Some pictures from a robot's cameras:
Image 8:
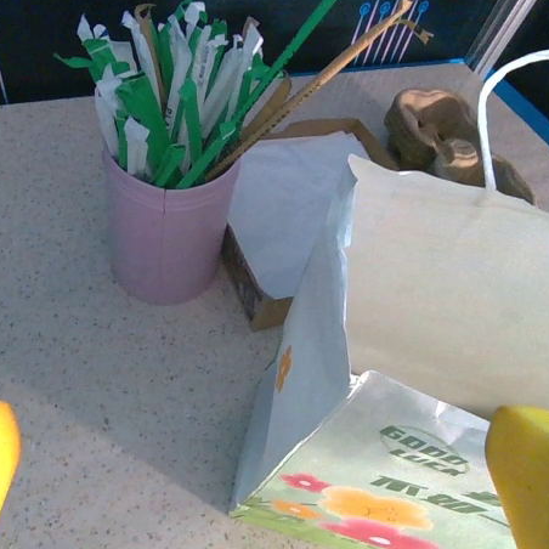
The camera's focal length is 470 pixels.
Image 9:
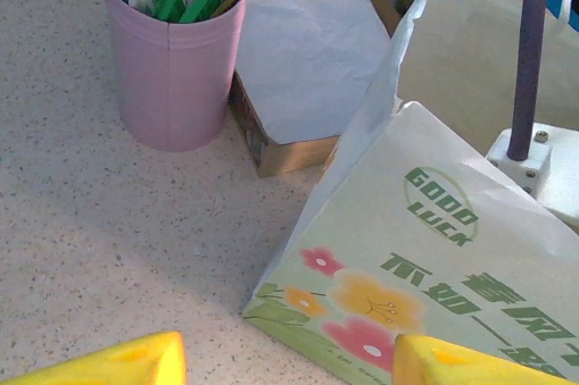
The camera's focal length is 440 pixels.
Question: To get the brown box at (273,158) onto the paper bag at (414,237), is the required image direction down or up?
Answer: Down.

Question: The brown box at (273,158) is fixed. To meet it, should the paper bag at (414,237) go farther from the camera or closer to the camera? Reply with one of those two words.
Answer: Farther.

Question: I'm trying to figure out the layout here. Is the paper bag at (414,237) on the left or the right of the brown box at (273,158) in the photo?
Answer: Right.

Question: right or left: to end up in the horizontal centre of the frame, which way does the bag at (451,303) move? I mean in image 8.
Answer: Left.

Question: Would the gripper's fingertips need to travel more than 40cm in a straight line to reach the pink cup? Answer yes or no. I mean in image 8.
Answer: No.

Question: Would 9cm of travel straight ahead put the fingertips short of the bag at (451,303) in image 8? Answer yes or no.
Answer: Yes.

